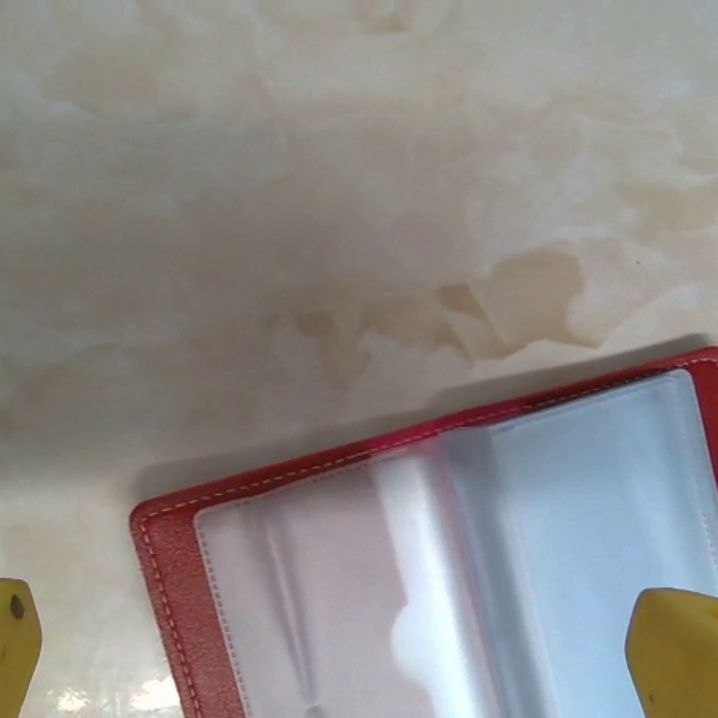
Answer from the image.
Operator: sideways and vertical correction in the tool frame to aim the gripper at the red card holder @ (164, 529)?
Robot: Go 0.041 m left and 0.025 m down.
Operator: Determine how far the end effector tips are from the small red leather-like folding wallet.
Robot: 0.073 m from the fingertips.
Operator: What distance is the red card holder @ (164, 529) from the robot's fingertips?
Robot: Something like 0.069 m.
